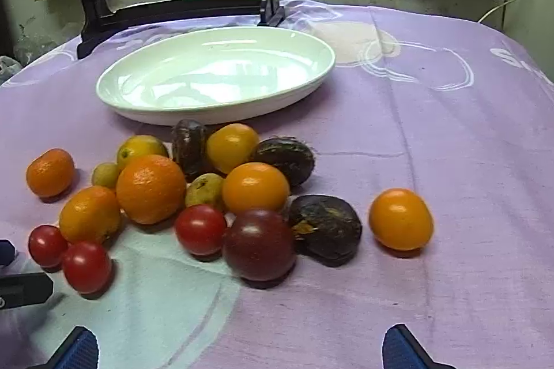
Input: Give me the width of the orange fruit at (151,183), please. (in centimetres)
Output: 4.4 centimetres or so.
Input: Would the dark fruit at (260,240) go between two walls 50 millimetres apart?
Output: Yes
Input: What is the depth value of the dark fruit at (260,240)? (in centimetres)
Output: That's 17.3 centimetres.
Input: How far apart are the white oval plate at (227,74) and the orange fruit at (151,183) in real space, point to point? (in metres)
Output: approx 0.228 metres
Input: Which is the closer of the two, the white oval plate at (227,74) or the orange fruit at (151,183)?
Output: The orange fruit is the nearer one.
